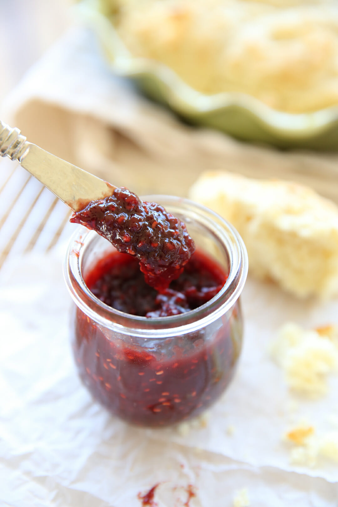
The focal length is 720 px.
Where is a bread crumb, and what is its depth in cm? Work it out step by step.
Location: (193, 424)
Endpoints: (178, 432), (209, 417)
Size in pixels = √((209 − 178)² + (432 − 417)²) = 34 px
Physical size ≈ 1.4 cm
Depth = focal length × physical size / size in pixels = 720 × 1.4 / 34 = 29.6 cm
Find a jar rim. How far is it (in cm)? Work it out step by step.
Location: (171, 321)
Endpoints: (71, 295), (247, 264)
Size in pixels = √((247 − 71)² + (295 − 264)²) = 179 px
Physical size ≈ 6.4 cm
Depth = focal length × physical size / size in pixels = 720 × 6.4 / 179 = 25.7 cm
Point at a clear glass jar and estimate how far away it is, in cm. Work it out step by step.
Location: (159, 345)
Endpoints: (123, 418), (208, 209)
Size in pixels = √((208 − 123)² + (418 − 209)²) = 226 px
Physical size ≈ 8.3 cm
Depth = focal length × physical size / size in pixels = 720 × 8.3 / 226 = 26.4 cm
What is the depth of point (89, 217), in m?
0.254
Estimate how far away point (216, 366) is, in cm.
27.4
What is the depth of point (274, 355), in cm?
32.7
